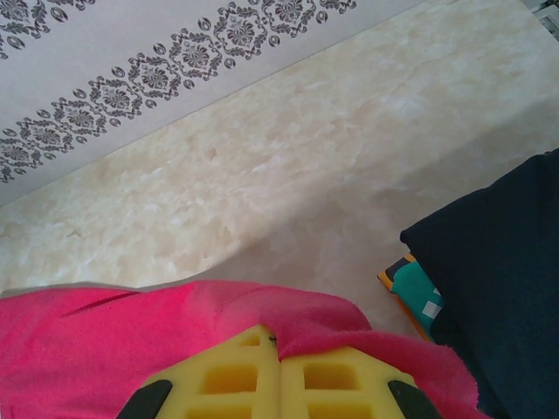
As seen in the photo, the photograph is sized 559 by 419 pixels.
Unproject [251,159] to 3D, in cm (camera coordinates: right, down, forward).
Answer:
(-3.2, -6.3, 40.1)

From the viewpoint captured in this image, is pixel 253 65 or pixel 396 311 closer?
pixel 396 311

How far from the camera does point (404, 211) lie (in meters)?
0.311

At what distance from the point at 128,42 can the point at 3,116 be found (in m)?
0.196

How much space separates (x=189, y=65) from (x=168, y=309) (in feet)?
0.929

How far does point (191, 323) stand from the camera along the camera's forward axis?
1.097 ft

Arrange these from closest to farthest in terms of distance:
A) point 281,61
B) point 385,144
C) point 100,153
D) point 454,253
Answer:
point 454,253, point 385,144, point 281,61, point 100,153

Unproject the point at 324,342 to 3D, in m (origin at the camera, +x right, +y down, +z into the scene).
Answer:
(0.010, 0.029, 0.076)

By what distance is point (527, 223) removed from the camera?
202mm

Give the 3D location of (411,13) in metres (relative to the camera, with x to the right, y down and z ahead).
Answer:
(0.154, -0.232, 0.395)

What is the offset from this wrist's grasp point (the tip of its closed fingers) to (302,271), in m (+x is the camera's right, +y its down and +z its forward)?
(0.021, 0.019, 0.233)

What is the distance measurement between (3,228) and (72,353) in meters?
0.295

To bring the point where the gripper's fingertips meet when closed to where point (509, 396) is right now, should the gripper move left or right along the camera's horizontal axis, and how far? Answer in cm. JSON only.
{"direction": "right", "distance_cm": 12.6}

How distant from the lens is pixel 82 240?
457 mm

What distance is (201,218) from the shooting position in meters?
0.396

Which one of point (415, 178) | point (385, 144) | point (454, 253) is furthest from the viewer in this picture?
point (385, 144)

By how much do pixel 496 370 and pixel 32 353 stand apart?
0.466 meters

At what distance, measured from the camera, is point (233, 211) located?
15.05 inches

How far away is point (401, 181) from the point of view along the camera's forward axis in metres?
0.323

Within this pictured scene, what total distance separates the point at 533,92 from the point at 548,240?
183 millimetres

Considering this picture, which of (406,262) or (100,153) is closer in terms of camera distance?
(406,262)

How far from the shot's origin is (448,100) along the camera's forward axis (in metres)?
0.337

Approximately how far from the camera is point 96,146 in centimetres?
49.1

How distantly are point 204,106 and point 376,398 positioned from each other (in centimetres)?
46.0

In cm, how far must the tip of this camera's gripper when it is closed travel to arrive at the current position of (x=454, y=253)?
16.1

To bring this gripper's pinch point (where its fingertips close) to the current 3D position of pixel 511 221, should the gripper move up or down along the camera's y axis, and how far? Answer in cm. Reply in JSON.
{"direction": "up", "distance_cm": 3.0}

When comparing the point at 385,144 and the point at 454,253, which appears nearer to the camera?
the point at 454,253
